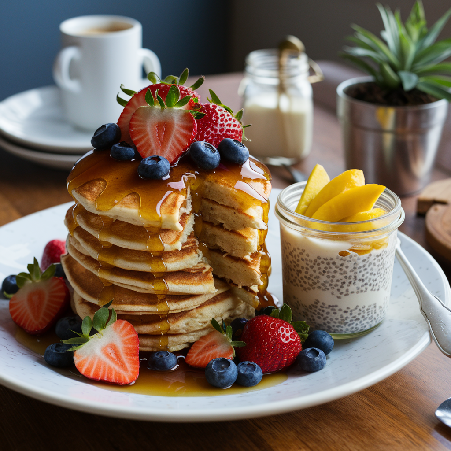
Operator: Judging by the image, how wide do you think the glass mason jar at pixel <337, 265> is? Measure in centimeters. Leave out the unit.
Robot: 6.6
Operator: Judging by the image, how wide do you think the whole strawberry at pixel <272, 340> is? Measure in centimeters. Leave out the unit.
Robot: 3.2
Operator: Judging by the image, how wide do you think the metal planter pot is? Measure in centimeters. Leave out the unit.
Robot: 9.1
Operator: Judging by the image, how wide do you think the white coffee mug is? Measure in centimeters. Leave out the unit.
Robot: 8.3
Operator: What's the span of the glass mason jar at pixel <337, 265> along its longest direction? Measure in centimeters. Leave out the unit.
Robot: 9.4
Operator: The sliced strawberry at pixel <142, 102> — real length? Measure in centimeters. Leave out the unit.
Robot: 4.8
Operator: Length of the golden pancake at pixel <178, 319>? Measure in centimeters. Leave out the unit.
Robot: 10.2
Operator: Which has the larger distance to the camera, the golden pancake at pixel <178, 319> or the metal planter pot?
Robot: metal planter pot
